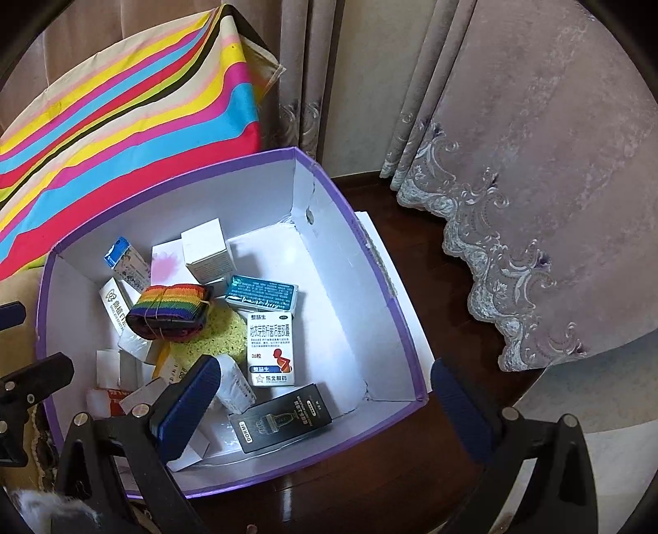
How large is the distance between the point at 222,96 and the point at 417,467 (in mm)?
1026

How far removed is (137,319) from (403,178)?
3.208 feet

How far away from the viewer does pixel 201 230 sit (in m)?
0.211

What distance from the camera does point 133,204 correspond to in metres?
0.184

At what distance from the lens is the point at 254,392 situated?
210 millimetres

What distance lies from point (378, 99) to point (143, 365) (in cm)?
90.3

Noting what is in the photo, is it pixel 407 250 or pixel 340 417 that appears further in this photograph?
pixel 407 250

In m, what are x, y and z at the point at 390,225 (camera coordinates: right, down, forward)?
(0.262, -0.234, 0.971)

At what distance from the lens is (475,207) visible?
2.209ft

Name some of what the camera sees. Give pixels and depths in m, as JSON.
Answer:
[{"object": "teal box", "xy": [261, 293], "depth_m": 0.243}, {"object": "yellow sponge", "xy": [214, 341], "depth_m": 0.209}, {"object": "purple box", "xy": [411, 353], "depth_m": 0.154}, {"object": "rainbow strap roll", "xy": [169, 305], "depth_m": 0.187}, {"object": "white medicine box", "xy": [272, 349], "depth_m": 0.210}, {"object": "black carton", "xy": [282, 417], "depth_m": 0.186}]

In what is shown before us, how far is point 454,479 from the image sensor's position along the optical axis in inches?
23.76

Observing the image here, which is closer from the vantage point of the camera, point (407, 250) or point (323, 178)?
point (323, 178)

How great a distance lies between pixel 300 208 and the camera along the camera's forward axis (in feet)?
0.921

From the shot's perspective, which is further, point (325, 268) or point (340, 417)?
point (325, 268)

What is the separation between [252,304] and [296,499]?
71.8 cm

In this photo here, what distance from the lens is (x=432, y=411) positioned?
71.3cm

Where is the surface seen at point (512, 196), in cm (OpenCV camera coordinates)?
(51.8, -24.1, 52.9)

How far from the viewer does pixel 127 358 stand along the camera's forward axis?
7.98 inches
